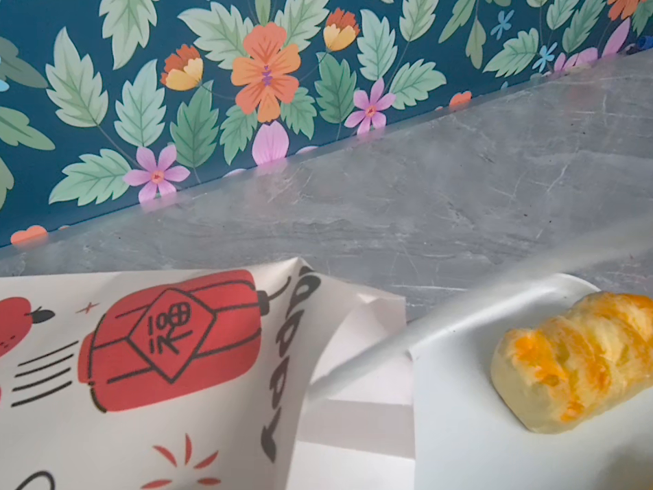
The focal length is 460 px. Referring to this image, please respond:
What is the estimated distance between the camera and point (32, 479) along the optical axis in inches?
4.47

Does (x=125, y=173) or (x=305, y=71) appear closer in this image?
(x=125, y=173)

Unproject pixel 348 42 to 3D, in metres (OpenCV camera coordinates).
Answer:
(0.017, -0.181, 0.481)

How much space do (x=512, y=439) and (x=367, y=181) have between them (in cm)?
25.4

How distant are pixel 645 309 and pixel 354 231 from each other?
20.9cm

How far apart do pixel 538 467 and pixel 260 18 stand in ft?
1.266

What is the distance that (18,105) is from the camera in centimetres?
35.2

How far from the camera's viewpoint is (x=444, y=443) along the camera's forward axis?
11.04 inches

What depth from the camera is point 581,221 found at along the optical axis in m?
0.439

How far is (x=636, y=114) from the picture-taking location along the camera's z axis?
1.854ft

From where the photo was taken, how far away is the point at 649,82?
0.614 meters

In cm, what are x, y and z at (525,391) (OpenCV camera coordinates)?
(11.5, 8.2, 27.9)

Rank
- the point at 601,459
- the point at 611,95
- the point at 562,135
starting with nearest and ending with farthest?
1. the point at 601,459
2. the point at 562,135
3. the point at 611,95

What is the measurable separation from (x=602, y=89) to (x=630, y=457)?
0.446 metres

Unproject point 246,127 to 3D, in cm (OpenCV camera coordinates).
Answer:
(-8.4, -10.7, 47.0)

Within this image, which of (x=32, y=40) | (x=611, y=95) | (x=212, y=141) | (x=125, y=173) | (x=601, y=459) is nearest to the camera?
(x=601, y=459)

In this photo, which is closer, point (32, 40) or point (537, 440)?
point (537, 440)

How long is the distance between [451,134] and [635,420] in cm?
31.3

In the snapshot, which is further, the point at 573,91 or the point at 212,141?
the point at 573,91

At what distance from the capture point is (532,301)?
363 millimetres

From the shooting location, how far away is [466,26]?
54.7 cm

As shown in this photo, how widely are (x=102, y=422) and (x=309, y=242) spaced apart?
11.34 inches

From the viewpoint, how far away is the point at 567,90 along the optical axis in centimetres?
59.7
